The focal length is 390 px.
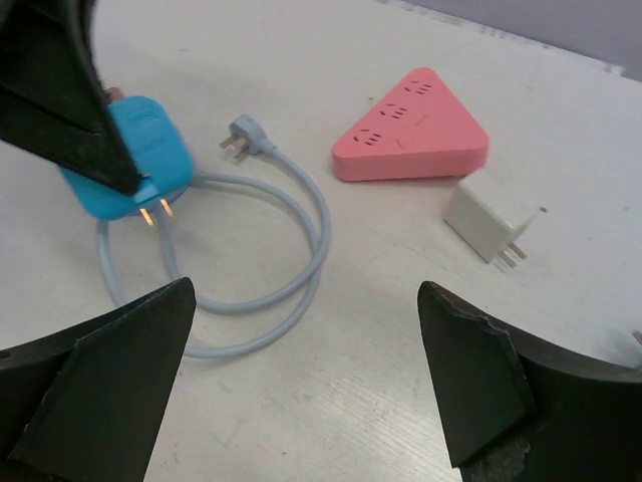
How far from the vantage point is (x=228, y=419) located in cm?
27.7

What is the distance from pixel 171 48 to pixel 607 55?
521 millimetres

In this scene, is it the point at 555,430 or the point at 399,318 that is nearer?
the point at 555,430

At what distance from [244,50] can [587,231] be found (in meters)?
0.42

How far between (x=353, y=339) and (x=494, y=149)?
0.24 meters

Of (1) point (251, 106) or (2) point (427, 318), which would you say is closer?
(2) point (427, 318)

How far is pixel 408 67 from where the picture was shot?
0.45 metres

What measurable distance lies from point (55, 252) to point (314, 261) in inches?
9.22

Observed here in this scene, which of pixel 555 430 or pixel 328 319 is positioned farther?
pixel 328 319

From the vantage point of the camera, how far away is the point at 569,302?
309 millimetres

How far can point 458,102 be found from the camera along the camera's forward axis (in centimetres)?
36.1

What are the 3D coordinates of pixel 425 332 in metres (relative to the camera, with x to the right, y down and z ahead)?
(0.037, 0.031, 0.140)

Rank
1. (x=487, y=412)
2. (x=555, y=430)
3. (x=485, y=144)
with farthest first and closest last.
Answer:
(x=485, y=144)
(x=487, y=412)
(x=555, y=430)

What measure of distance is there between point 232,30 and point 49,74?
36.2 cm

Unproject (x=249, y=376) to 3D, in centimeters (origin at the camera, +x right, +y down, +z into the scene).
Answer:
(-5.4, 9.6, 29.1)

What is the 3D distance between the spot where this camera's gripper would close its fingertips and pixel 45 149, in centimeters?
15.5

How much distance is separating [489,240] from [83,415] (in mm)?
293

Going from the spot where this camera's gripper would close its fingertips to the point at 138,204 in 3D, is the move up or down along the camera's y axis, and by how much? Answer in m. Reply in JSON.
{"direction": "up", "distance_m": 0.041}

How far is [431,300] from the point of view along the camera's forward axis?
132mm

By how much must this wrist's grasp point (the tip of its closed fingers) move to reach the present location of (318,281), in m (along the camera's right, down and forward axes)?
(0.004, 0.012, 0.174)

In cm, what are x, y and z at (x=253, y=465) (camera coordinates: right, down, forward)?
(-4.6, 14.7, 26.3)

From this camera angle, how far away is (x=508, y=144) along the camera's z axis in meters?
0.39

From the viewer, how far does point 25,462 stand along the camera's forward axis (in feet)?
0.23

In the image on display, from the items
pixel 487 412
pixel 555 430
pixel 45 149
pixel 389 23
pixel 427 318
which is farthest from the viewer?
pixel 389 23

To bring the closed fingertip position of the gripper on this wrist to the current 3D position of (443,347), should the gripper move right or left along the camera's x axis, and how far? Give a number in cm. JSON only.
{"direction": "right", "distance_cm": 4.4}

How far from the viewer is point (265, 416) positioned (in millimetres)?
277

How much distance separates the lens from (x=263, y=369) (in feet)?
0.96
